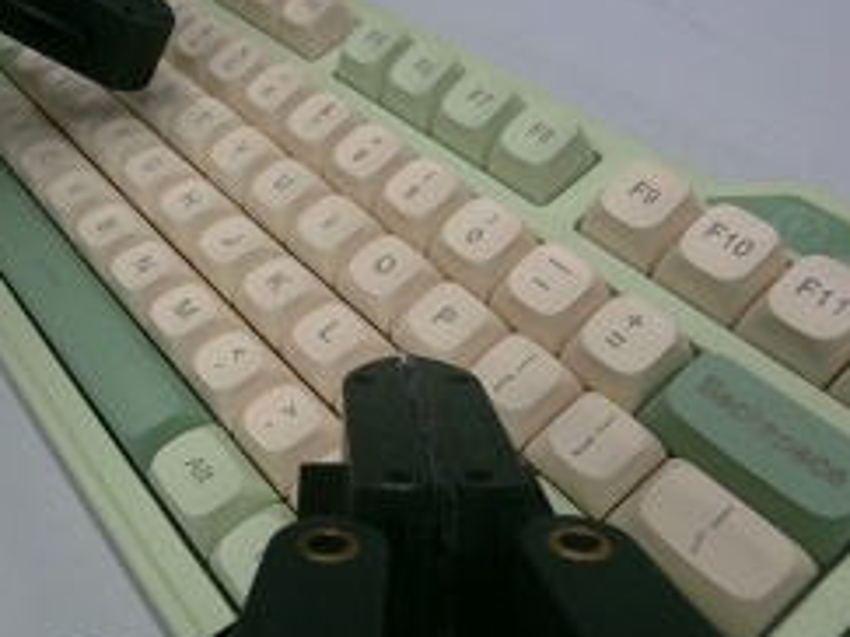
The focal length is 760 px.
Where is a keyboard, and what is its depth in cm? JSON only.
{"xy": [785, 397], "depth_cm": 12.4}
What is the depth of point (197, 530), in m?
0.14
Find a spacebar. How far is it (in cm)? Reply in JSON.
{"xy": [131, 383], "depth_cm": 15.7}
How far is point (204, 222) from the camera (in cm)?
17.9
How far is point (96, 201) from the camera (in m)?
0.19
